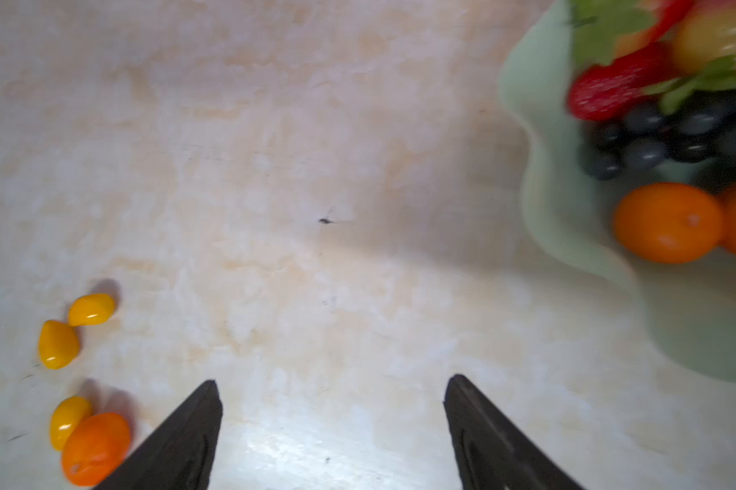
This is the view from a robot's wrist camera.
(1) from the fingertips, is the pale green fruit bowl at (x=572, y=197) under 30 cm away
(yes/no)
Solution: yes
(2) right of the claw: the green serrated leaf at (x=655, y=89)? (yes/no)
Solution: yes
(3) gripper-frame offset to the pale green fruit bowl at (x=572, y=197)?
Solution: right 16.0 cm, up 2.1 cm, forward 11.4 cm
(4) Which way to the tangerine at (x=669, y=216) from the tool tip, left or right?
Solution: right
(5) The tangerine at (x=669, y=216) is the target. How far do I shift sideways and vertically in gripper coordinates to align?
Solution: right 17.8 cm, up 2.6 cm
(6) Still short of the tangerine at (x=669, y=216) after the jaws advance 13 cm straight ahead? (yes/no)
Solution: no
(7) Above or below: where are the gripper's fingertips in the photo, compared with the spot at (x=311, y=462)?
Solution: above
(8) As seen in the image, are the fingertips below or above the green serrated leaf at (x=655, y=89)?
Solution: below
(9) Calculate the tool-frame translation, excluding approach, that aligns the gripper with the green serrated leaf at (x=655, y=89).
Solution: right 17.7 cm, up 8.2 cm
